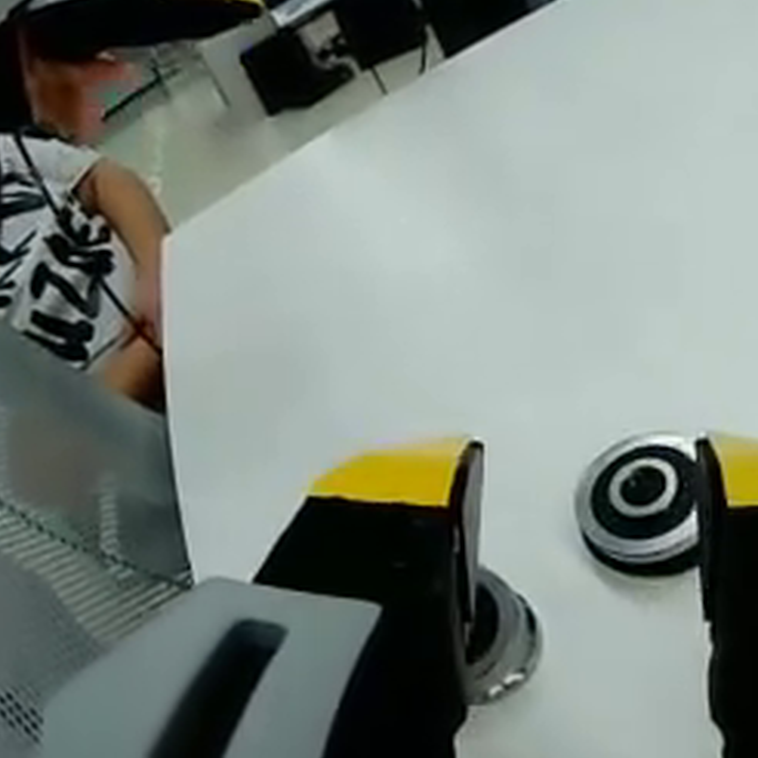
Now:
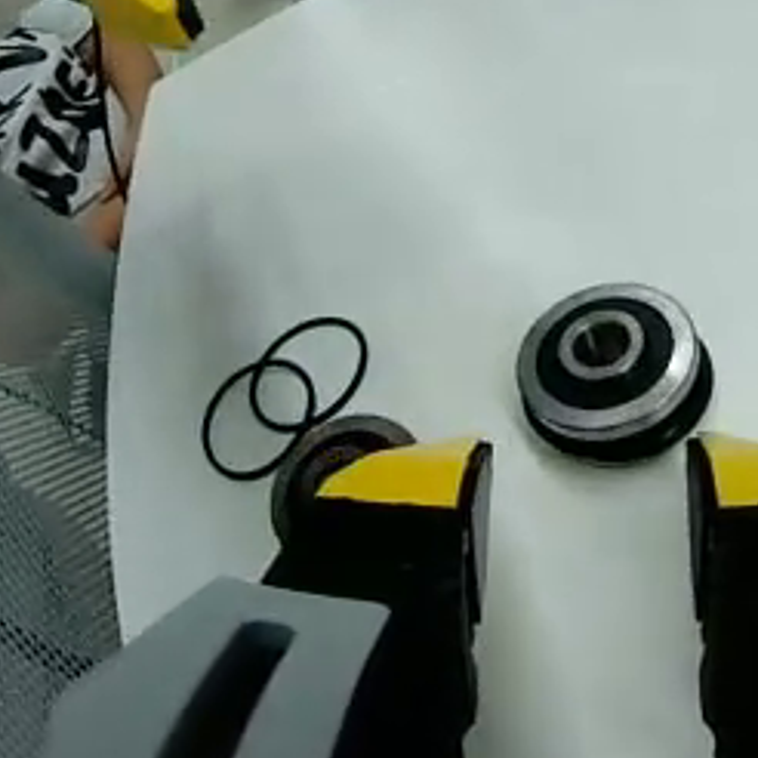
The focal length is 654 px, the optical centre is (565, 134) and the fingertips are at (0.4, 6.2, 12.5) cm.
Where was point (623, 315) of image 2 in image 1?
[659, 461]
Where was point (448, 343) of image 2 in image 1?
[505, 488]
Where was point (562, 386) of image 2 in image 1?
[613, 521]
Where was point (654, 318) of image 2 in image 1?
[683, 460]
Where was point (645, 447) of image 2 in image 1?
[685, 562]
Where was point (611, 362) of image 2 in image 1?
[653, 500]
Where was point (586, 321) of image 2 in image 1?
[629, 468]
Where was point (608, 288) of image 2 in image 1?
[644, 436]
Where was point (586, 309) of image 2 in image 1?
[629, 458]
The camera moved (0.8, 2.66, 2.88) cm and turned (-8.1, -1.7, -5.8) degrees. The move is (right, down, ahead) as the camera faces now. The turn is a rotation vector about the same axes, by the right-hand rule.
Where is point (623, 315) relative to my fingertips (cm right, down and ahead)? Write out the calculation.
Match in image 1: (659, 461)
Lens distortion: too large to triangulate
Depth by eye: about 14.3 cm
Right of the camera = (x - centre x) * depth / focal length = (623 - 565) * 14.3 / 654 = 1.3 cm
Down from the camera = (y - centre y) * depth / focal length = (315 - 134) * 14.3 / 654 = 4.0 cm
Offset = (right, down, depth) - fingertips = (1.3, 4.0, 14.3) - (0.4, 6.2, 12.5) = (0.9, -2.2, 1.8) cm
Between the fingers? no
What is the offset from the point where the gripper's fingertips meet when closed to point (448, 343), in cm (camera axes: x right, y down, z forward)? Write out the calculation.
Match in image 1: (505, 488)
Lens distortion: too large to triangulate
Depth by eye: about 17.6 cm
Right of the camera: about -3.3 cm
Down from the camera: about 5.9 cm
Offset = (right, down, depth) - fingertips = (-3.3, 5.9, 17.6) - (0.4, 6.2, 12.5) = (-3.7, -0.3, 5.1) cm
Between the fingers? no
